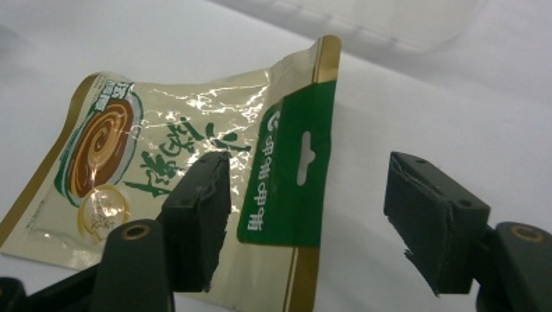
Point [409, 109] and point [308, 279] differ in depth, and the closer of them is point [308, 279].
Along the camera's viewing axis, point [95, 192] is 16.0 cm out.
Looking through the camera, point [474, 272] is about 6.7 cm away.
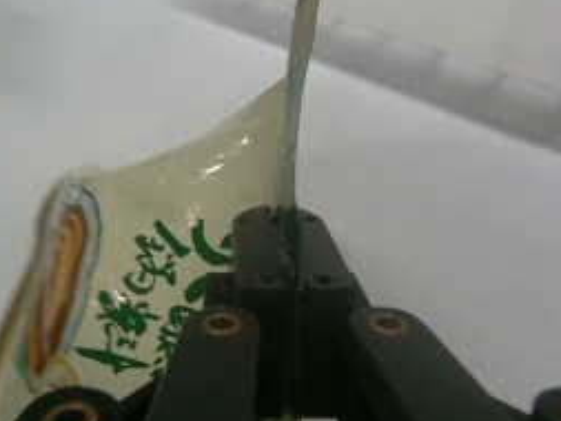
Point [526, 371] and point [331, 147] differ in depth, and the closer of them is point [526, 371].
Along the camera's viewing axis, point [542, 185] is 16.9 cm out.
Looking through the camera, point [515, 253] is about 16.0 cm away.
